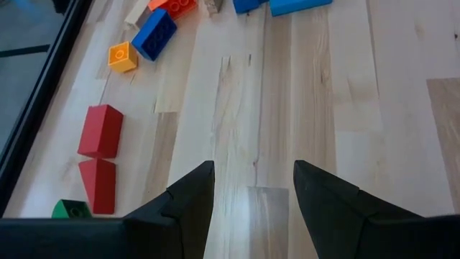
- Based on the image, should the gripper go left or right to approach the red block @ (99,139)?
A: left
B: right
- A: left
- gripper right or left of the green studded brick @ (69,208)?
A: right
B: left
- A: right
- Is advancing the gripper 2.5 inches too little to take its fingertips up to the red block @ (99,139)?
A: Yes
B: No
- A: Yes
